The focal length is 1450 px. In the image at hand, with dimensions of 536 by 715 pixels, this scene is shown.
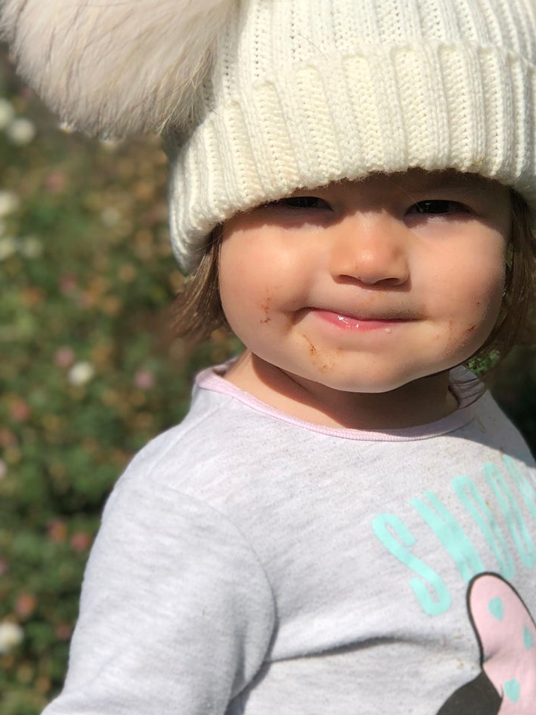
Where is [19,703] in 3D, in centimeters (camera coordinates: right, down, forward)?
(-46, 64, 272)

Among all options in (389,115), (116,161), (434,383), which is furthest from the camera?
(116,161)

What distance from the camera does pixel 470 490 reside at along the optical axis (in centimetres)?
169

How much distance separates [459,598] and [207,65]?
0.65m

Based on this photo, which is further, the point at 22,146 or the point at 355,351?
the point at 22,146

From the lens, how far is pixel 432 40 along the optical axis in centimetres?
154

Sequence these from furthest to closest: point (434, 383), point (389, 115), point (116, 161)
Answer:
point (116, 161) → point (434, 383) → point (389, 115)

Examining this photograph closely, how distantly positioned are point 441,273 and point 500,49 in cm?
26

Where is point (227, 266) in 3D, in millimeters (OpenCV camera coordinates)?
(-46, -103, 1646)

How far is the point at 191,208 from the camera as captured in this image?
1641 millimetres

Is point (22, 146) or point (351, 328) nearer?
point (351, 328)

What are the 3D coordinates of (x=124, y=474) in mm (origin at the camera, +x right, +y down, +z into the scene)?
(-164, 133, 1673)

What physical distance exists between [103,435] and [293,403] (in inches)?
53.2

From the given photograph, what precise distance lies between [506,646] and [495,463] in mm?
234

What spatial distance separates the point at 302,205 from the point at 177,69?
0.65 feet

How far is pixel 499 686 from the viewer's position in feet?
5.35

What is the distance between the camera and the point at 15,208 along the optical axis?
12.3 ft

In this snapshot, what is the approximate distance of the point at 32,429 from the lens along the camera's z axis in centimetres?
315

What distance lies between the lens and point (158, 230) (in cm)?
341

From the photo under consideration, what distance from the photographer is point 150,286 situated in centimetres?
328

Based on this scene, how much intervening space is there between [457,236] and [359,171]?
0.49ft

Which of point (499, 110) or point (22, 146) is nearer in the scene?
point (499, 110)

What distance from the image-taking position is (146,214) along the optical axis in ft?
11.3
